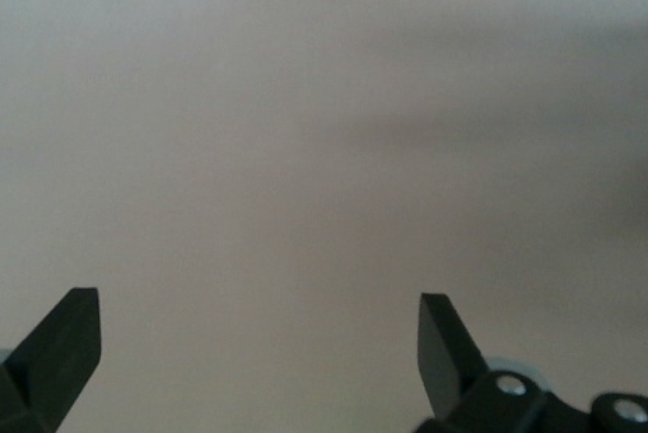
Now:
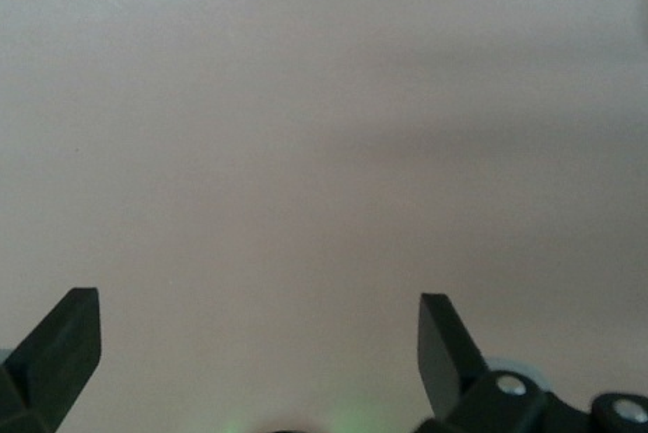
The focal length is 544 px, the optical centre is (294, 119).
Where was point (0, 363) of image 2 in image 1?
on the gripper
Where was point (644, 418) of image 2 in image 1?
on the gripper
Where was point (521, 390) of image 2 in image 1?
on the gripper
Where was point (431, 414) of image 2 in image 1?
on the gripper
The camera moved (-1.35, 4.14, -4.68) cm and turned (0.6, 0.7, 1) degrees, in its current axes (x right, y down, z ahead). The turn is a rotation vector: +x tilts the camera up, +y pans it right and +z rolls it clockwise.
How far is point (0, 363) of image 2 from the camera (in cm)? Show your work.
In image 1: it moves with the camera, so can't triangulate
Depth by eye ≈ 11.3 cm
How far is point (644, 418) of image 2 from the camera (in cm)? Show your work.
In image 1: it moves with the camera, so can't triangulate
Depth by eye ≈ 9.3 cm
